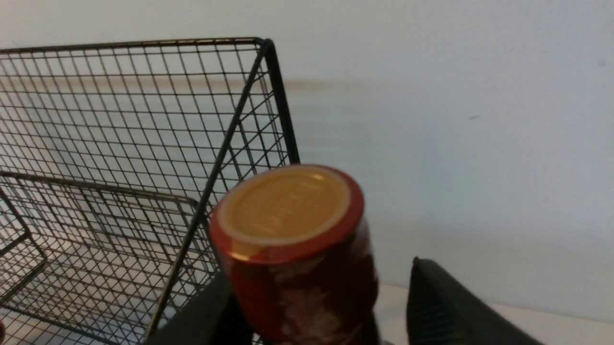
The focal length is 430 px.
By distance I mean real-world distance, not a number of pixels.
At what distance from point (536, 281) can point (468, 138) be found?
0.482ft

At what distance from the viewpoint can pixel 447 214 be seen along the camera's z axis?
1.113 feet

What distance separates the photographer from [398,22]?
0.262 m

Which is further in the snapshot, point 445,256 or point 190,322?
point 445,256

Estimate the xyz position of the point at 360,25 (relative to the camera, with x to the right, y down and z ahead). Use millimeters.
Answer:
(28, -97, 271)

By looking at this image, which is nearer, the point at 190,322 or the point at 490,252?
the point at 190,322

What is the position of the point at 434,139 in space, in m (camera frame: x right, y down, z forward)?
(0.081, -0.028, 0.300)

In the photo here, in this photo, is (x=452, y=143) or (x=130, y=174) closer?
(x=452, y=143)

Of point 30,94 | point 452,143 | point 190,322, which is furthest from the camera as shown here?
point 30,94

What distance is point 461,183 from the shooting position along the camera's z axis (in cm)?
31.6

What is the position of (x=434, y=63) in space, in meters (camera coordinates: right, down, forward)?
(0.073, -0.072, 0.269)

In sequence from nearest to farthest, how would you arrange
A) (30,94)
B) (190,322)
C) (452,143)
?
(190,322)
(452,143)
(30,94)

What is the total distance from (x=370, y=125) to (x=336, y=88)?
1.42 inches

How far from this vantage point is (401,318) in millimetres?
376

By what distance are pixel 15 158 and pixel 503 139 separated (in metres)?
0.504

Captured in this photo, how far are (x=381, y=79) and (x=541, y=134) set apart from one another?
0.106 m

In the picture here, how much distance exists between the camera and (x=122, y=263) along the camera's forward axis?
18.67 inches

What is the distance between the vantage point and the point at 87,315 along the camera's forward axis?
0.432 metres

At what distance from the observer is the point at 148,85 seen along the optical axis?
0.359m

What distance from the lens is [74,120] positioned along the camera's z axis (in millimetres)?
418

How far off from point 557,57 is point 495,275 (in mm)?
192

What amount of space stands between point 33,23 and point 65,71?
4.5 cm

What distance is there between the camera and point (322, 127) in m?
0.326
